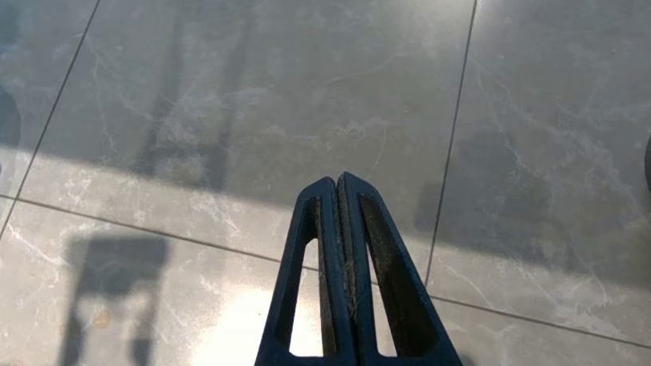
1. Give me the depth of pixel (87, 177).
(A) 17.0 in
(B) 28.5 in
(B) 28.5 in
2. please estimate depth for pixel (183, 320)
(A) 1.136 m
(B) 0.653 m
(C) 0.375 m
(B) 0.653 m
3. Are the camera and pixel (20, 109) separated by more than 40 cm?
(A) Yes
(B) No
(A) Yes
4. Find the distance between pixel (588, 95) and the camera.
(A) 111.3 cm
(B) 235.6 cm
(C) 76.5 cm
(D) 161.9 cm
(C) 76.5 cm
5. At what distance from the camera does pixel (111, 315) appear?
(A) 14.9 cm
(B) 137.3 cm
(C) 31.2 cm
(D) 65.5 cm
(D) 65.5 cm
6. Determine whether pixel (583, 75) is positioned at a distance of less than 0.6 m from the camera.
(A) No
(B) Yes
(A) No
